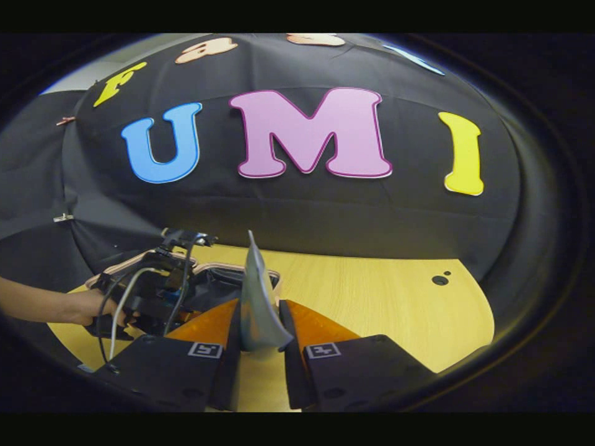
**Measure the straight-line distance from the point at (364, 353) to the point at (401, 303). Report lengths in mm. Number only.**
391

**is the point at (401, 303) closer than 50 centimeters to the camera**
yes

